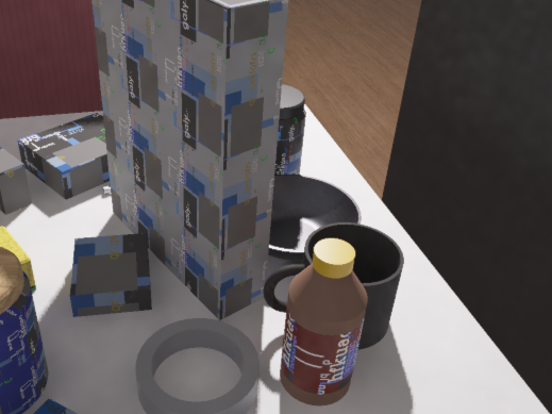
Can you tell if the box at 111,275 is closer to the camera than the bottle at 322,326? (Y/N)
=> N.
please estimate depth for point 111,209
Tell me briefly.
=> Close to 707mm.
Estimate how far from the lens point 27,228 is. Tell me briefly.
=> Maybe 667mm.
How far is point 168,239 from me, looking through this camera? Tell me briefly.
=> It's about 604mm away.
